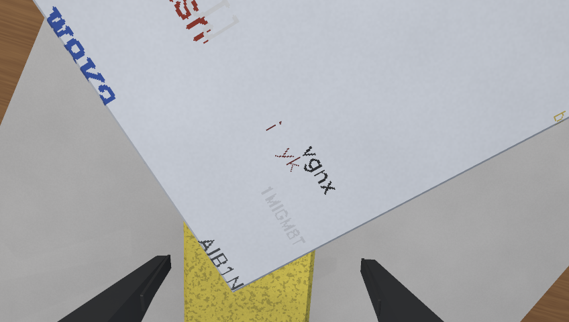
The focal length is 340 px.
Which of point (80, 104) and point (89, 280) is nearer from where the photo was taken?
point (80, 104)

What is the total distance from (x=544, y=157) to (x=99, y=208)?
21.7 centimetres

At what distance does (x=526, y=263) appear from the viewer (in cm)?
17.4

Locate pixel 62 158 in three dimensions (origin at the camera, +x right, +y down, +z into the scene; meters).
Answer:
(-0.105, -0.001, 0.160)

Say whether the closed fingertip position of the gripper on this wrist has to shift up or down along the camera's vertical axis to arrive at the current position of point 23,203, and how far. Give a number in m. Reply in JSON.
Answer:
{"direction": "up", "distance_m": 0.028}

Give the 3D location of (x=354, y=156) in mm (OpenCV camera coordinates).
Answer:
(15, -1, 74)

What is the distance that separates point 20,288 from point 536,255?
0.876 feet

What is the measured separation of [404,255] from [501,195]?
2.19 inches

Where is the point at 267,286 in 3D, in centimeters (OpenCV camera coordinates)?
(-0.7, 5.5, 14.7)

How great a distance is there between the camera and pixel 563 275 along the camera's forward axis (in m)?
0.18

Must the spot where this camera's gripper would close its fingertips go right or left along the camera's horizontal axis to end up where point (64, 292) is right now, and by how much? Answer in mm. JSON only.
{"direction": "left", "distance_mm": 106}

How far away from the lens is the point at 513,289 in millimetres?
177

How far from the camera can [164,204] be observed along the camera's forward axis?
0.17 metres

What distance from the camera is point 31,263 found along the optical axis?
6.80 inches

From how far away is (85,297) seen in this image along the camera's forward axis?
0.581 feet

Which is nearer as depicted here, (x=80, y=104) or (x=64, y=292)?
(x=80, y=104)

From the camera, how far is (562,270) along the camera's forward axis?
17.5cm

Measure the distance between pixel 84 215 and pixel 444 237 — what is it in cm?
18.0

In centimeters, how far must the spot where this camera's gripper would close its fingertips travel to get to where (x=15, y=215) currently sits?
12.6

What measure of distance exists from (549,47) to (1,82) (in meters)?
0.20

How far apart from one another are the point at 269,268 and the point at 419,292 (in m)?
0.13

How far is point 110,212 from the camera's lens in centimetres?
16.7

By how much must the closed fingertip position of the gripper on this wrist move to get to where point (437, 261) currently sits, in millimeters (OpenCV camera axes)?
(88, 2, 11)

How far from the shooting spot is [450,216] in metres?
0.17
